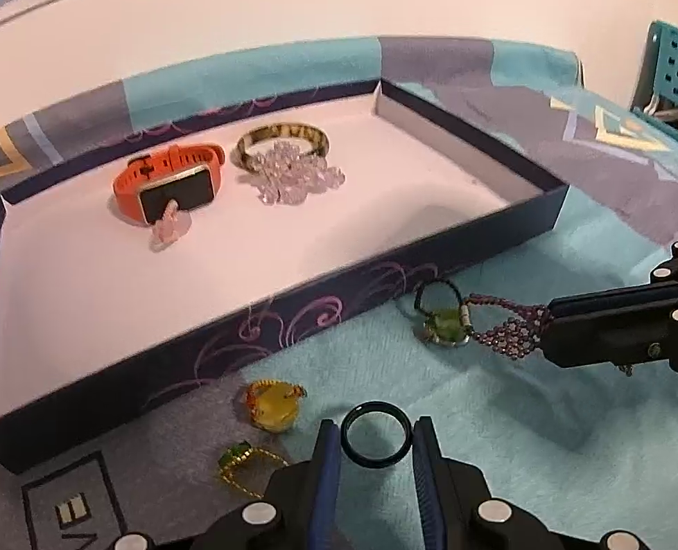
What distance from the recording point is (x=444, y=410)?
0.144m

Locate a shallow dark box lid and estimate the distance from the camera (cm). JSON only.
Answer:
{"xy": [301, 321], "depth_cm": 15.6}

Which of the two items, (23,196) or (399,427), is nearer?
(399,427)

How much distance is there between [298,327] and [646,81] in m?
0.960

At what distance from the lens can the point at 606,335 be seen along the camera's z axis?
0.378ft

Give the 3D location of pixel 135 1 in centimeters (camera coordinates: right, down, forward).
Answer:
(-17.5, -23.5, 27.6)

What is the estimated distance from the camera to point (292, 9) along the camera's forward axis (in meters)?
0.350

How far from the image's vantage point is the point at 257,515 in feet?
0.245

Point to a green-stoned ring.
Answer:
(242, 466)

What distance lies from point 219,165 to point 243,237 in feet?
0.235

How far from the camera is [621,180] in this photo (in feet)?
0.936

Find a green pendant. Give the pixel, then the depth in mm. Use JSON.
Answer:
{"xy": [446, 324], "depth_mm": 166}

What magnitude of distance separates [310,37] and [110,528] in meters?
0.417

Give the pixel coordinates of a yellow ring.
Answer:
(273, 407)

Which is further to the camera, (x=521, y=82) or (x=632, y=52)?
(x=632, y=52)

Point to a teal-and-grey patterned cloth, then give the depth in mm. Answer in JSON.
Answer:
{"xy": [543, 466], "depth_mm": 126}

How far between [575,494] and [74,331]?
0.703 feet

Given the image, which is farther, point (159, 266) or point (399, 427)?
point (159, 266)

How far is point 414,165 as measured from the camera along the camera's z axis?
0.272 meters

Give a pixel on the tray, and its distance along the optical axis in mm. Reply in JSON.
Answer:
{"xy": [259, 327], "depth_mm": 146}

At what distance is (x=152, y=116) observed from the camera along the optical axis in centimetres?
33.0

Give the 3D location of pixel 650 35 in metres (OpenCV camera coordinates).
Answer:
(0.622, -0.529, 0.606)

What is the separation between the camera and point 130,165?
0.238 metres
